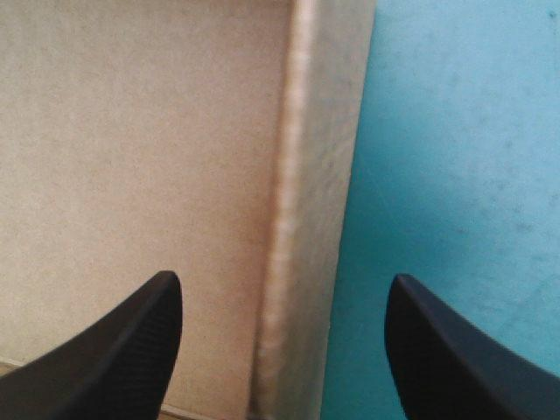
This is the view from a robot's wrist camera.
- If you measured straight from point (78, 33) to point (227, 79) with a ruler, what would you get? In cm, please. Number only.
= 6.7
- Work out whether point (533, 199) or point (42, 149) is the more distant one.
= point (42, 149)
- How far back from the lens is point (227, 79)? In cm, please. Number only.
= 16.8
